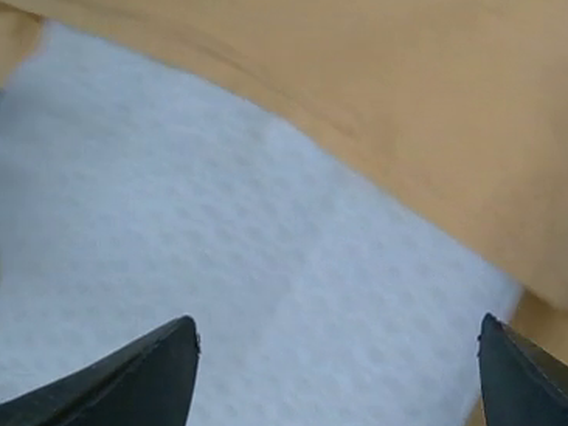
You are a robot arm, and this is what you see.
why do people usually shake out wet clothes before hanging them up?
It gets rid of wrinkles and helps them dry faster.

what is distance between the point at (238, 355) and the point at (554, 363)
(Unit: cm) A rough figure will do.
23 centimetres.

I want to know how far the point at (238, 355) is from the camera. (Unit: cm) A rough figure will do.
31 centimetres.

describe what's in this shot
A pale blue-white, dimpled sheet-like material lies next to a smooth tan surface, with two dark gripper fingertips at the bottom edge.

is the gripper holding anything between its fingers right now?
No, nothing's gripped.

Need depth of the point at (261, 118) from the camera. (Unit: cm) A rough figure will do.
32 centimetres.

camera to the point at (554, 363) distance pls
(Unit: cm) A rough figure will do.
10 centimetres.

